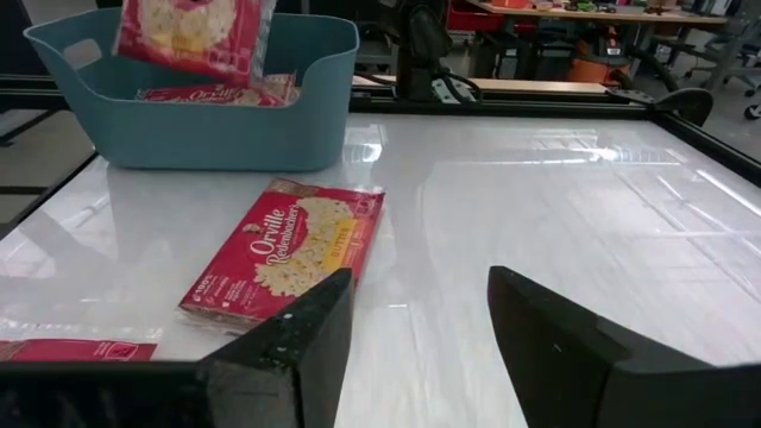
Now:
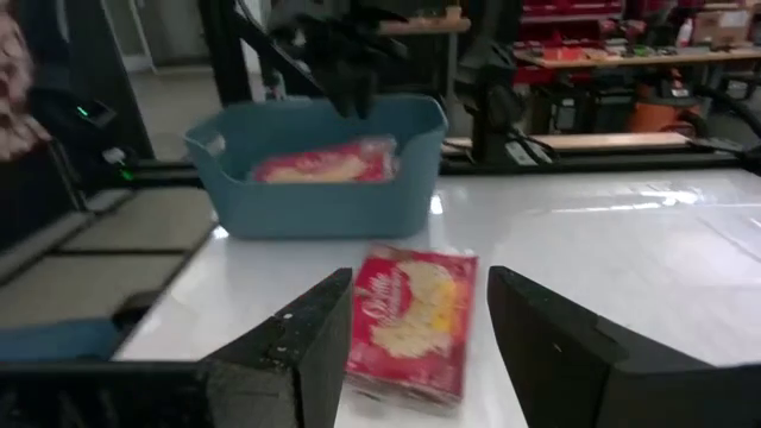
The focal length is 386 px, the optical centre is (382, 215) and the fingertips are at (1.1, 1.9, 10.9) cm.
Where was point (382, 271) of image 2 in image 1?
[278, 207]
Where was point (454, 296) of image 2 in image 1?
[352, 233]
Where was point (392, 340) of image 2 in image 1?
[276, 279]
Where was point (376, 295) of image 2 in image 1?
[267, 230]
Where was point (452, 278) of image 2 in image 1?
[353, 215]
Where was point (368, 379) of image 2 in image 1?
[242, 320]
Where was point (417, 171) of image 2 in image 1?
[324, 99]
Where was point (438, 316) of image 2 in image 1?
[330, 254]
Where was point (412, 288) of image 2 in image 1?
[308, 224]
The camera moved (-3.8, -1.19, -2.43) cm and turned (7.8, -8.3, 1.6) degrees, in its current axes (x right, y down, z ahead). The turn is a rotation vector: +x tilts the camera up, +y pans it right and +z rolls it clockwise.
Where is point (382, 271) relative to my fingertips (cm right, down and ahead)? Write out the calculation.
Match in image 1: (278, 207)
Lens distortion: small
Without the rotation = (278, 207) rotated by (-7.8, 8.3, -1.6) degrees = (336, 261)
Disparity in x = 336 - 382 = -46 px
Pixels from centre = 336 - 382 = -46 px
Depth = (focal length × move right - pixels from centre × move ahead) / disparity = (386 × (-3.8) - (-46) × (-2.43)) / (-46) = (-1466.8 - 111.78) / (-46) = -1578.58 / (-46) = 34.3 cm
Right of the camera = (x - centre x) × depth / focal length = (382 - 382) × 34.3 / 386 = 0.0 cm
Down from the camera = (y - centre y) × depth / focal length = (271 - 215) × 34.3 / 386 = 5.0 cm
Offset = (right, down, depth) - fingertips = (0.0, 5.0, 34.3) - (1.1, 1.9, 10.9) = (-1.1, 3.1, 23.4) cm
Would the fingertips close on that exact spot? no
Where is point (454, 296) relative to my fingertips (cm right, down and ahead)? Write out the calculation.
Match in image 1: (352, 233)
Lens distortion: small
Without the rotation = (352, 233) rotated by (-7.8, 8.3, -1.6) degrees = (409, 286)
Disparity in x = 409 - 454 = -45 px
Pixels from centre = 409 - 382 = 27 px
Depth = (focal length × move right - pixels from centre × move ahead) / disparity = (386 × (-3.8) - 27 × (-2.43)) / (-45) = (-1466.8 - (-65.61)) / (-45) = -1401.19 / (-45) = 31.1 cm
Right of the camera = (x - centre x) × depth / focal length = (454 - 382) × 31.1 / 386 = 5.8 cm
Down from the camera = (y - centre y) × depth / focal length = (296 - 215) × 31.1 / 386 = 6.5 cm
Offset = (right, down, depth) - fingertips = (5.8, 6.5, 31.1) - (1.1, 1.9, 10.9) = (4.7, 4.6, 20.2) cm
Would the fingertips close on that exact spot? no
